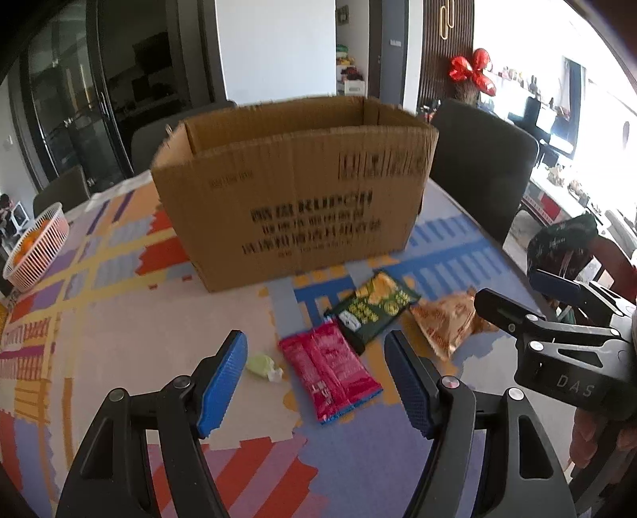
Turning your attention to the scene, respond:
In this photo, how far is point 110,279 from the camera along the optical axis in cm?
26.1

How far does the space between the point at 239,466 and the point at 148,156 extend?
2.545ft

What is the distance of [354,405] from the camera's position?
0.166 m

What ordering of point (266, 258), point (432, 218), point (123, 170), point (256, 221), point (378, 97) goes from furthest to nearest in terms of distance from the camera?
1. point (378, 97)
2. point (123, 170)
3. point (432, 218)
4. point (266, 258)
5. point (256, 221)

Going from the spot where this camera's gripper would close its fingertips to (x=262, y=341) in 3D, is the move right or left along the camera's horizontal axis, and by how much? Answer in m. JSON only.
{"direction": "left", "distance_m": 0.047}

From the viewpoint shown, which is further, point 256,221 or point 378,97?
point 378,97

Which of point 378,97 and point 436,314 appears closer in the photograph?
point 436,314

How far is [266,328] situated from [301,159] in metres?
0.148

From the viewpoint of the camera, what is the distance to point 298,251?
0.748ft

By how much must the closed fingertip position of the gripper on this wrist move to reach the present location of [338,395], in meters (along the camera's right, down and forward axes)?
(0.017, 0.058, 0.035)

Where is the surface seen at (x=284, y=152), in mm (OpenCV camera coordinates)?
(-20, -79, 149)

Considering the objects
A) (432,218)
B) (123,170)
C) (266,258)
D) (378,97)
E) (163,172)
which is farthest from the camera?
(378,97)

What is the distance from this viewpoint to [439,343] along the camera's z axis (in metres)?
0.173

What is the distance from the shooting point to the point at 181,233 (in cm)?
17.4

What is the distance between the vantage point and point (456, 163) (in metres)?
0.586

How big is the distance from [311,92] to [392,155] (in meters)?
1.249

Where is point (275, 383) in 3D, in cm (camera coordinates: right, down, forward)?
(-3.3, 9.2, 18.4)

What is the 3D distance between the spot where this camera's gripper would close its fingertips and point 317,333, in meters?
0.071

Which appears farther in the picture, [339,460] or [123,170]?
[123,170]

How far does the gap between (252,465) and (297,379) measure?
84 millimetres

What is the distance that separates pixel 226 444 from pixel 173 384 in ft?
0.418

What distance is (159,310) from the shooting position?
0.756ft

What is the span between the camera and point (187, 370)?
18.9 cm

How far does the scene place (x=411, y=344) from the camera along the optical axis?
20.1cm

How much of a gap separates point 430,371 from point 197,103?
160.8cm

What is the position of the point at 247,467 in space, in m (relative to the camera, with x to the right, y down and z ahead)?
(-0.052, 0.150, 0.137)

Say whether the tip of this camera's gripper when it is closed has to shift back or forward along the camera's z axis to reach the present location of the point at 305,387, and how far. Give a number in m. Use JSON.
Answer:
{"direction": "forward", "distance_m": 0.042}
